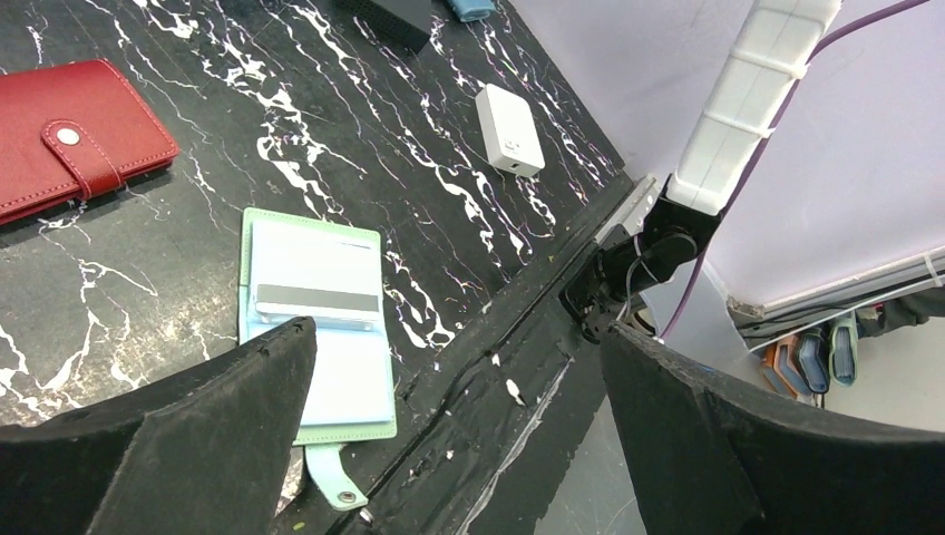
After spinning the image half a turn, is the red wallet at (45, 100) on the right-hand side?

yes

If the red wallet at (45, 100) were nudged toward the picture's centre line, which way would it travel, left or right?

right

